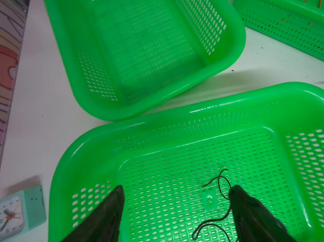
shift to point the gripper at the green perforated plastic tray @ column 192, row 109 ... Right: 2.1cm; up: 1.3cm.
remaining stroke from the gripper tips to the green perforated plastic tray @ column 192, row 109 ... 10.3cm.
